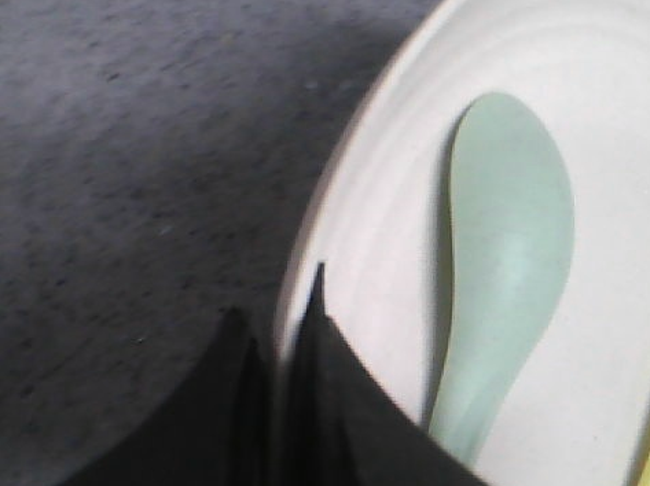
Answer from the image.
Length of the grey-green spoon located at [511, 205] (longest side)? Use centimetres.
Approx. 8.3 cm
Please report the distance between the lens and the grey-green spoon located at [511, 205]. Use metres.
Approx. 0.177 m
